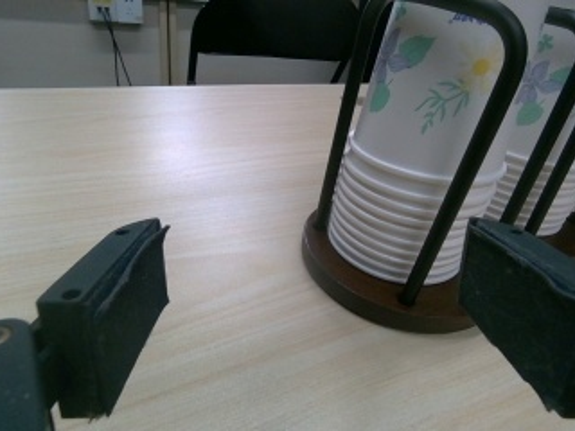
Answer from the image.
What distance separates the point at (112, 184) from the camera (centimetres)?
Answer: 25.6 cm.
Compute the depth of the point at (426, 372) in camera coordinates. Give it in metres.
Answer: I'd say 0.160 m.
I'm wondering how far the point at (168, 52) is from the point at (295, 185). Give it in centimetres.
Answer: It comes to 132.8 cm.
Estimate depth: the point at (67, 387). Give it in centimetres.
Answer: It's about 6.2 cm away.
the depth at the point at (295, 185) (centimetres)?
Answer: Estimated at 28.7 cm.
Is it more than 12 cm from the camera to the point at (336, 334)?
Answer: yes
